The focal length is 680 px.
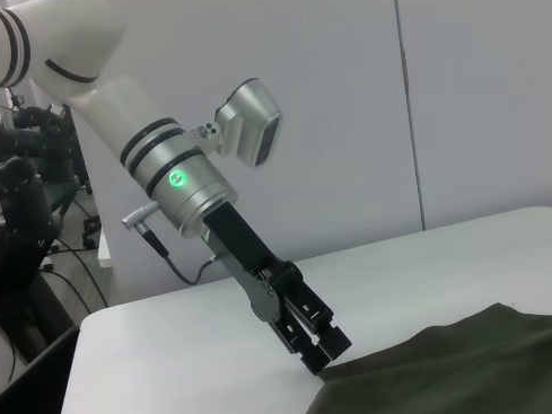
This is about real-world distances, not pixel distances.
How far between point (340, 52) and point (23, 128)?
3.443 ft

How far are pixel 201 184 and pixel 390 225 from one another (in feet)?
1.397

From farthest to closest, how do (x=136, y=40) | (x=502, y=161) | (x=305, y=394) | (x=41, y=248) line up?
(x=41, y=248)
(x=502, y=161)
(x=136, y=40)
(x=305, y=394)

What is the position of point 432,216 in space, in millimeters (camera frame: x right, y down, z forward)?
(206, 12, 892)

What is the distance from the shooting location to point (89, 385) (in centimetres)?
62.1

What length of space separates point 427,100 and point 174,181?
447mm

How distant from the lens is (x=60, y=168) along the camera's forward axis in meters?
1.668

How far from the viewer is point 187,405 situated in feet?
1.807

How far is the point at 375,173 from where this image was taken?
2.841ft

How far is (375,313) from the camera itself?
65.7 centimetres

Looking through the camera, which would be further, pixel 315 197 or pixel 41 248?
pixel 41 248

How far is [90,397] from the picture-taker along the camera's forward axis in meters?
0.598

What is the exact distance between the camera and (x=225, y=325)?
27.34 inches

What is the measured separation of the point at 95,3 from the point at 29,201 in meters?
0.992

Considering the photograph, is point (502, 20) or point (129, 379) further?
point (502, 20)

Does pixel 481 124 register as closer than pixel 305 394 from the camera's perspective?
No

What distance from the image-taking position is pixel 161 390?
1.919 feet

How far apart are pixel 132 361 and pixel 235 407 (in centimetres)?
15.8

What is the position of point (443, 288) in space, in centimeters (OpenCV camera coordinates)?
(16.8, 8.2, 68.4)

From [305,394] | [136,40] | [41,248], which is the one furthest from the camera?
[41,248]

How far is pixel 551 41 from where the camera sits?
86.3 centimetres

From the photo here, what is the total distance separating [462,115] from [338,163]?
17.0cm

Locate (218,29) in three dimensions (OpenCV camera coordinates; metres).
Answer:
(-0.065, -0.202, 0.790)
